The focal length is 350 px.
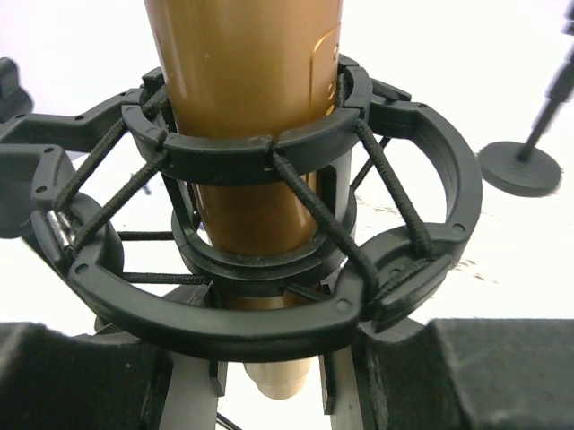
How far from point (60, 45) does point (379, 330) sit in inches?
22.91

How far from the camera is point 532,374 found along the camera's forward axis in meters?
0.030

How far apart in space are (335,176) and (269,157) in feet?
0.082

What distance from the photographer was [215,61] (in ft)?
0.220

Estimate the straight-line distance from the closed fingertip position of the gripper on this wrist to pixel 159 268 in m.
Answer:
0.271

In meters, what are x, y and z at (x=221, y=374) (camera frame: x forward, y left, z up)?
(0.118, 0.023, -0.053)

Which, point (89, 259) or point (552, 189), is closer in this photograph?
point (89, 259)

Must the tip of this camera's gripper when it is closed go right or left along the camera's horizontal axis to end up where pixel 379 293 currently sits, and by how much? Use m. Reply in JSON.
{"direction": "right", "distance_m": 0.025}

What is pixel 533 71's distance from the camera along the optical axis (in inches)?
20.57

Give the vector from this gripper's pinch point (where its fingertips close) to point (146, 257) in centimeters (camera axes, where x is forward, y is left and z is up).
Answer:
(24.2, 15.3, -2.6)

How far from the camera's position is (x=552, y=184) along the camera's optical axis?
44.9cm

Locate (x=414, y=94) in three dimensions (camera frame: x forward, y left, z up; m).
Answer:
(0.649, -0.232, 0.227)

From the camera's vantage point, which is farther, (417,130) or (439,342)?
(417,130)

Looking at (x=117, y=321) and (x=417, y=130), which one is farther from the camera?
(x=417, y=130)

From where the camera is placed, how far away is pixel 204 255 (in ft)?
0.334

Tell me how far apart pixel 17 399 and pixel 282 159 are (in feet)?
0.176

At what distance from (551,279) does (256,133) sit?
41.0cm

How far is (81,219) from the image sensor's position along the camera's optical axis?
0.271 feet

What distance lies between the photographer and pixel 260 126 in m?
0.076

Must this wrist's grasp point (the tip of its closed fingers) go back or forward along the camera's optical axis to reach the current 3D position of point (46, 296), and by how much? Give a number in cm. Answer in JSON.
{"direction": "forward", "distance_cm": 21.0}

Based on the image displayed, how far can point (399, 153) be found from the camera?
1.702ft

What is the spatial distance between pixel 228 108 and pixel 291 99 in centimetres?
1.4

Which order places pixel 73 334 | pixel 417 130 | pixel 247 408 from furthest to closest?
pixel 73 334 > pixel 247 408 > pixel 417 130

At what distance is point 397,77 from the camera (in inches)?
26.67

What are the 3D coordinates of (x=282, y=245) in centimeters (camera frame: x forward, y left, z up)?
(10.0, 0.2, -0.8)

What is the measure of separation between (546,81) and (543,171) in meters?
0.158

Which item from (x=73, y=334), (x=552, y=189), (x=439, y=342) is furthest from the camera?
(x=552, y=189)
